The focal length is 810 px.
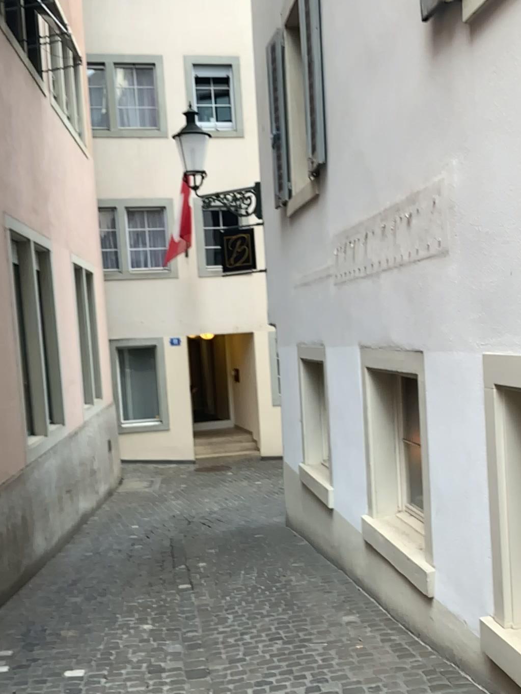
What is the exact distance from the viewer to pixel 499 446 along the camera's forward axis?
3356 mm

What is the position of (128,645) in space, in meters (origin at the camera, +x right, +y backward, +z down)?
(-0.77, -4.71, 1.75)

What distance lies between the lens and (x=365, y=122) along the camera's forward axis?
4727mm

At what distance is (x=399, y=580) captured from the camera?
4649mm

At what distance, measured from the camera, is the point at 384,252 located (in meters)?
4.67

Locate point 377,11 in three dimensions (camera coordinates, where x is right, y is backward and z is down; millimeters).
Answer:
(607, -4319, -1745)

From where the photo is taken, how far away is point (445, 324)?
150 inches

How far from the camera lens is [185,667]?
4.24 meters

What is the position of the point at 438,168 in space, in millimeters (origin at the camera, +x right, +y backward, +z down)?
(827, -3821, -832)

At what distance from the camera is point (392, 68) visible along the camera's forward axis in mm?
4223

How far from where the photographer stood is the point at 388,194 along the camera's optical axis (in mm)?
4468

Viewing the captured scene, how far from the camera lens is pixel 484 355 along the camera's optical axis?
3255 mm
